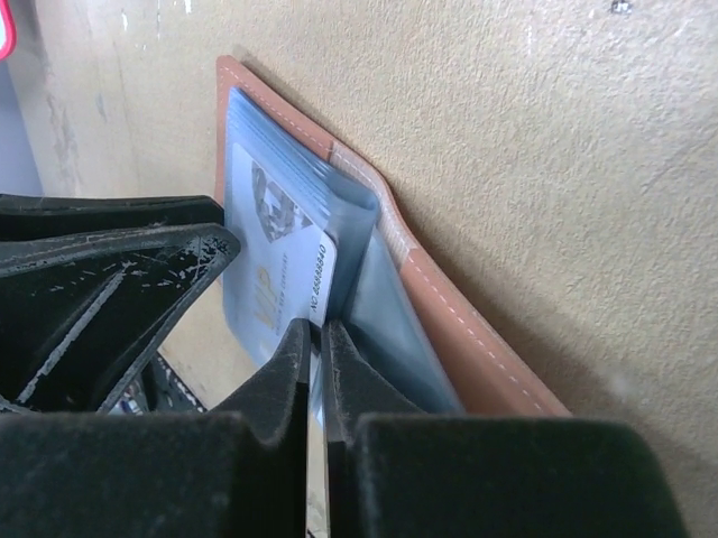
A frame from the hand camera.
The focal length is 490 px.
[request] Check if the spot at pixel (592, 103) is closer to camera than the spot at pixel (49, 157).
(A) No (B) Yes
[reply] (B)
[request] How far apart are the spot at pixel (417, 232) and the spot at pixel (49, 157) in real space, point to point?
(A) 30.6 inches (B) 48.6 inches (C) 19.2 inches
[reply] (C)
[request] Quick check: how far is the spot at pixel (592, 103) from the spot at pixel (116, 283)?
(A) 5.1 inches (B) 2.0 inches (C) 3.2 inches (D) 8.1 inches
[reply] (A)
